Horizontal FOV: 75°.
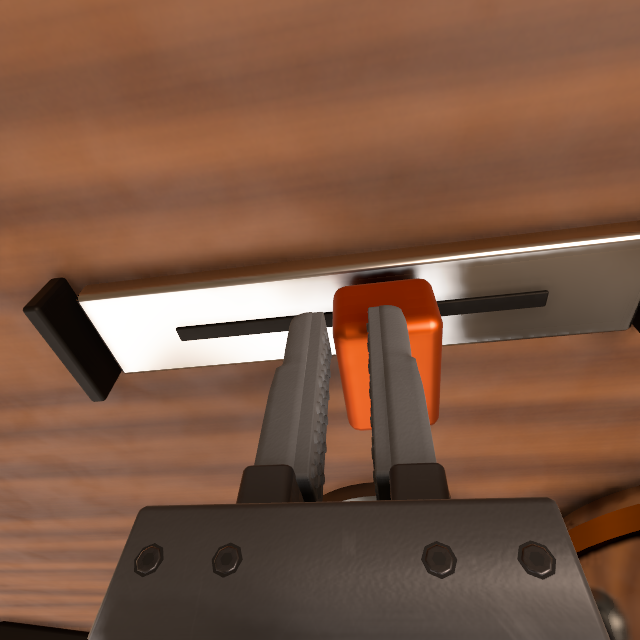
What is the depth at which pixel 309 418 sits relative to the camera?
0.311ft

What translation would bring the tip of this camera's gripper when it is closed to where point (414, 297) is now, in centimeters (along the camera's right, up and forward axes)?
(2.2, 1.0, 0.8)

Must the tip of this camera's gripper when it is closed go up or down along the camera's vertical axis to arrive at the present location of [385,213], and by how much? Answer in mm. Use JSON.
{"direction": "up", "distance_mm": 45}

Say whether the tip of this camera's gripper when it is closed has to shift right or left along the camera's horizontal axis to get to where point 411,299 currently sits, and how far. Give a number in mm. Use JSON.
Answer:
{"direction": "right", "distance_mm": 21}

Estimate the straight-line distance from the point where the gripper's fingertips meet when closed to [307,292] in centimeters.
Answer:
4.7

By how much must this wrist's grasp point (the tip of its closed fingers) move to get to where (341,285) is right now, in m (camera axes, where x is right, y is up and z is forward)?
(0.000, 0.017, 0.040)

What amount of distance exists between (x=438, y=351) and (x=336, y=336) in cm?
3.4

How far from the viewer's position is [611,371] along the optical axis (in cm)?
21.3

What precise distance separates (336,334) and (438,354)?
0.04m

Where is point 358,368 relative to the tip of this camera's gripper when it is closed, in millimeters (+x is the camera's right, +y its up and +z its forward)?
(4, -14, 11)

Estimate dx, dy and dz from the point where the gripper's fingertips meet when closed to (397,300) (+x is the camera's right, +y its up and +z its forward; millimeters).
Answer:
(17, 9, 8)

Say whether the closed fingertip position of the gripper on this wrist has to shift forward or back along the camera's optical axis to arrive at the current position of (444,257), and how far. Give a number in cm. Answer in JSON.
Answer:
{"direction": "forward", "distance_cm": 3.1}

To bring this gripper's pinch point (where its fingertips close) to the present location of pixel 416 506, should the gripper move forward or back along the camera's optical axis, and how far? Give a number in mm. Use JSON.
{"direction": "back", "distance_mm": 65}

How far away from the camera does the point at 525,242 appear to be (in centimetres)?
15.8

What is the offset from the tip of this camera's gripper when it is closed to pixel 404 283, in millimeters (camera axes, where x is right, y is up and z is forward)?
(21, 16, 15)

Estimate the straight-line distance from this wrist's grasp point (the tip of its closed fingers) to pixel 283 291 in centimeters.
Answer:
5.1

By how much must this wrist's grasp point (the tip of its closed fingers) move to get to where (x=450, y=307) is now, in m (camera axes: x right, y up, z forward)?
(0.046, 0.008, 0.043)

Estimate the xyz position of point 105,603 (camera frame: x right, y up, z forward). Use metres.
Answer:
(-0.032, -0.042, 0.061)

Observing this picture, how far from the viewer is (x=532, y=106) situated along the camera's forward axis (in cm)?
13.6

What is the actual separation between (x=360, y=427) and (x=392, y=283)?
58 millimetres
